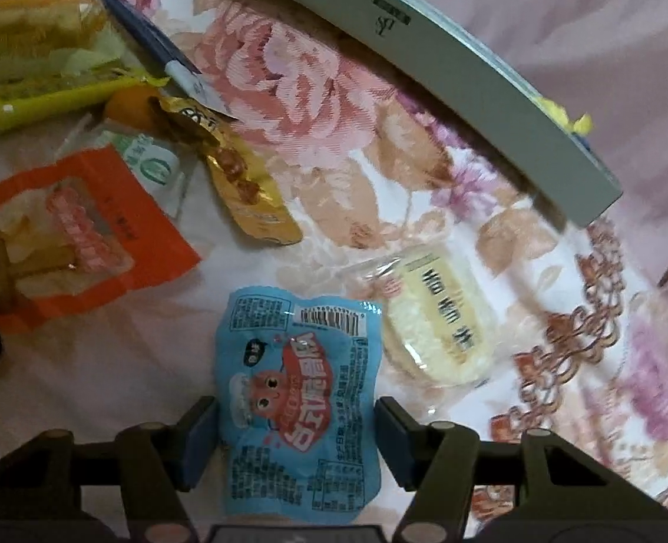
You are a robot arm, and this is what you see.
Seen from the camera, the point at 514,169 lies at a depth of 9.8 inches.
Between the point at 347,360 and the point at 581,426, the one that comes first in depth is the point at 347,360.
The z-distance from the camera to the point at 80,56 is 8.1 inches.
